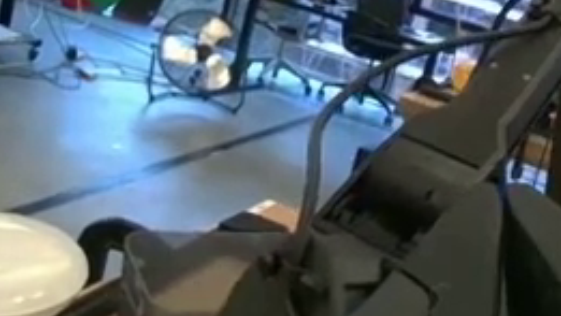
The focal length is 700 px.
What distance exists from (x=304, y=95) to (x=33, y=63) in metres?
1.767

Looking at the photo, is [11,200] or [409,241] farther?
[11,200]

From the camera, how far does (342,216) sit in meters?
0.380

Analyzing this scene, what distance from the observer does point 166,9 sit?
5427 millimetres

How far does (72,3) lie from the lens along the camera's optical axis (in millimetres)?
5303

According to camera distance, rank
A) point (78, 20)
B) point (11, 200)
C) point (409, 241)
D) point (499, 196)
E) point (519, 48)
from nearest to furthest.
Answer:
point (499, 196) → point (409, 241) → point (519, 48) → point (11, 200) → point (78, 20)

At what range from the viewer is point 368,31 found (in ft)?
14.154

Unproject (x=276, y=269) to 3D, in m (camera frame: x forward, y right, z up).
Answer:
(0.325, 0.000, -0.050)

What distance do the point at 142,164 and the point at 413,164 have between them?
312.3 centimetres

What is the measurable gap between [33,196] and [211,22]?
1.904 meters

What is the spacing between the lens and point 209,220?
9.759 feet

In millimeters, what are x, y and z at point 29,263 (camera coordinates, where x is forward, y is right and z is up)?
(409, -127, -54)

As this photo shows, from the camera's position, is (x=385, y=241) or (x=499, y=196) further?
(x=385, y=241)

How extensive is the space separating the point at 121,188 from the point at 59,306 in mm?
2772

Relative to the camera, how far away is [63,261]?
0.417m

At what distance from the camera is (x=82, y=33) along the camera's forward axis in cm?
520.1

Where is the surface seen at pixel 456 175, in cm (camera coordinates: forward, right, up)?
(36.5, 9.4, -1.0)

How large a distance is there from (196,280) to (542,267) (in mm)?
648

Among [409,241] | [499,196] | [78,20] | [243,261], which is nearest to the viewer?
[499,196]

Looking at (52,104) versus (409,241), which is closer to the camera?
(409,241)

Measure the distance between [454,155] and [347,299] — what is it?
0.109 meters

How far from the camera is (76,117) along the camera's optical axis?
3847 mm

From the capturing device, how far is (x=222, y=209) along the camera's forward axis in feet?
10.223
